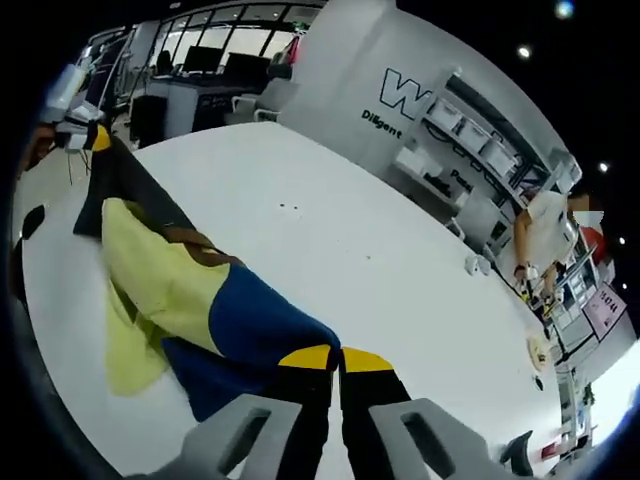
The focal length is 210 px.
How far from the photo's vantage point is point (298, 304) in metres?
0.316

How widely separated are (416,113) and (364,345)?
8.398 feet

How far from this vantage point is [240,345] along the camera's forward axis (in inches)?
5.32

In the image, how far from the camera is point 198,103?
4.263 feet

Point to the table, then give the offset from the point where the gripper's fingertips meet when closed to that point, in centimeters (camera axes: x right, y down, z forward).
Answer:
(350, 230), offset (3.4, -10.5, 39.2)

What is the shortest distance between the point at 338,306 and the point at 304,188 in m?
0.351

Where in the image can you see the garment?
(181, 280)

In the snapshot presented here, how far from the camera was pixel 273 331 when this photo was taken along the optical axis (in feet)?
0.426

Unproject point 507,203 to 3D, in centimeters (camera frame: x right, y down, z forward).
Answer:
(234.6, -63.0, 204.8)

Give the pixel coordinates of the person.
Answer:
(544, 235)

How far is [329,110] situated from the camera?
210.2 centimetres

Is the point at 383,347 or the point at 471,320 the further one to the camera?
the point at 471,320

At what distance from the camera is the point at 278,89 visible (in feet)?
5.350

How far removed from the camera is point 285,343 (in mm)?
127

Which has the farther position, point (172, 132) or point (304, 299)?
point (172, 132)

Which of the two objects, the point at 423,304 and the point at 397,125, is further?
the point at 397,125

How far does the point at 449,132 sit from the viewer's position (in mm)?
1453

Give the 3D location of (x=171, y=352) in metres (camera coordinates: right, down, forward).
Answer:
(-0.181, 0.115, 0.165)

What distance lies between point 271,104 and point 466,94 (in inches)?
80.10

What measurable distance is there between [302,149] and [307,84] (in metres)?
1.870
